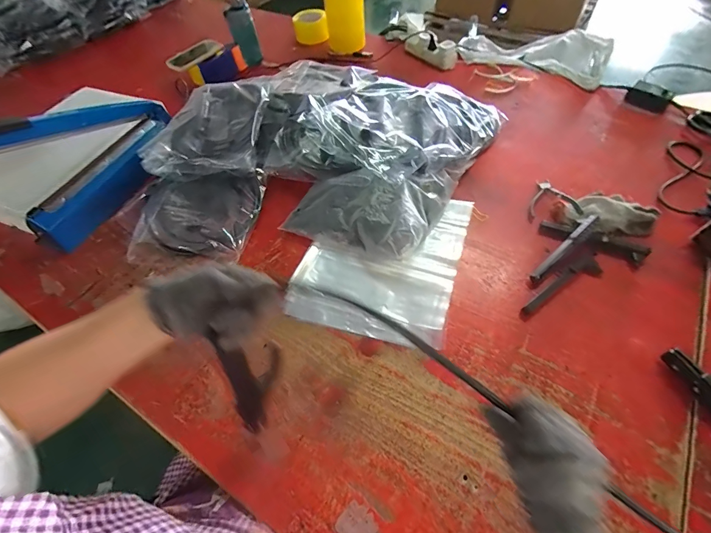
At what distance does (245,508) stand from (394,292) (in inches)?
14.97

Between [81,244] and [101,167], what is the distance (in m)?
0.177

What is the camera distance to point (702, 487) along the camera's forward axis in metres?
0.421

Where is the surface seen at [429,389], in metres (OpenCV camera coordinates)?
(0.111, 0.185, 0.509)

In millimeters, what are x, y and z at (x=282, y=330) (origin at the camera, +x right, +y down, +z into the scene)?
(-122, 106, 564)

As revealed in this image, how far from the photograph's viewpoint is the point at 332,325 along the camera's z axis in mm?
578

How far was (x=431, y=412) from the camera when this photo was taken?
491 mm

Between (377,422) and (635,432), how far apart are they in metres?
0.350

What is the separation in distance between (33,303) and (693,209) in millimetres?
1274

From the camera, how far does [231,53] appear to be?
105.2 centimetres

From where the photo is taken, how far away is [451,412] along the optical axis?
489mm

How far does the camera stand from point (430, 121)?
765mm

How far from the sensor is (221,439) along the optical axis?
0.488 meters

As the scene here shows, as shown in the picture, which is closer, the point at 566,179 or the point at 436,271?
the point at 436,271

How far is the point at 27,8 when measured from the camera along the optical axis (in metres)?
1.169

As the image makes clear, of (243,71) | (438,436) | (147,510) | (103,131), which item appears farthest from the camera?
(243,71)

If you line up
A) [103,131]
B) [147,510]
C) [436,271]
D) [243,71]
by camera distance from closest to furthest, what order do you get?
[147,510]
[436,271]
[103,131]
[243,71]

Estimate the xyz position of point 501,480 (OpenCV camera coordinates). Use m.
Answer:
(0.190, 0.278, 0.440)

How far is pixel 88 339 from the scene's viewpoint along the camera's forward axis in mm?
328

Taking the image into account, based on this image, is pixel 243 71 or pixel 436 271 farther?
pixel 243 71

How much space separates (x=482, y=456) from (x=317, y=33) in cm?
137.6

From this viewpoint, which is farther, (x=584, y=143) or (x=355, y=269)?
(x=584, y=143)

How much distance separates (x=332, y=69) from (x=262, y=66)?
1.205 ft
